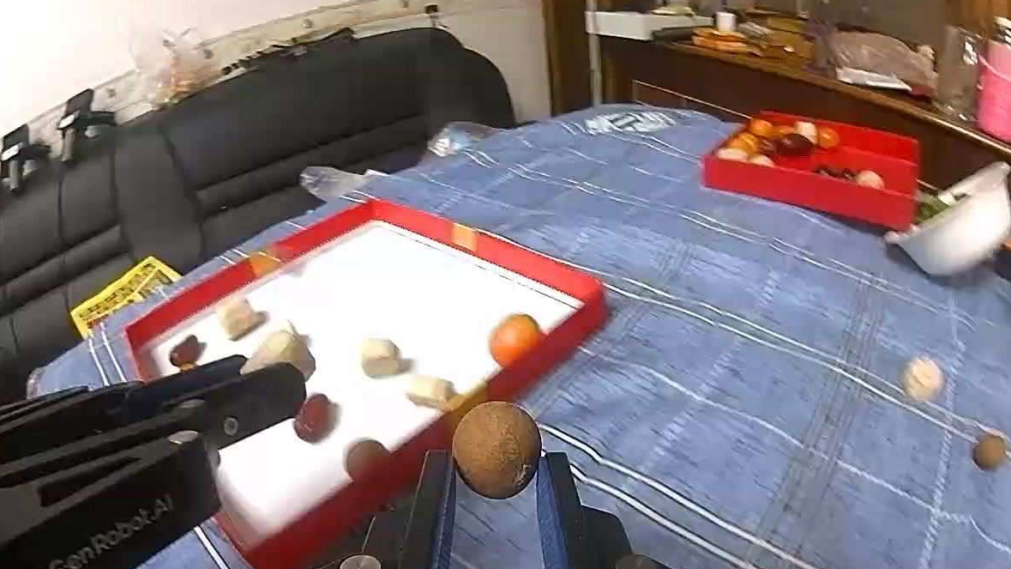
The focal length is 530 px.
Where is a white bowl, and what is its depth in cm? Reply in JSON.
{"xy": [935, 242], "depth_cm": 30.4}
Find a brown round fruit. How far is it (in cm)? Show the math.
Pixel: (496, 448)
Endpoints: (484, 496), (507, 403)
Apparent size = √((507 - 484)² + (496 - 403)²) = 96 px
Real size ≈ 2.2 cm
Distance from the camera = focal length × real size / apparent size = 530 × 2.2 / 96 = 12.1 cm
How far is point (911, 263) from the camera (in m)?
0.363
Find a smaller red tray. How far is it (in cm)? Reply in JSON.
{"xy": [868, 149], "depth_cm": 51.8}
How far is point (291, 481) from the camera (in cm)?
25.2
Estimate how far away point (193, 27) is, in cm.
104.2
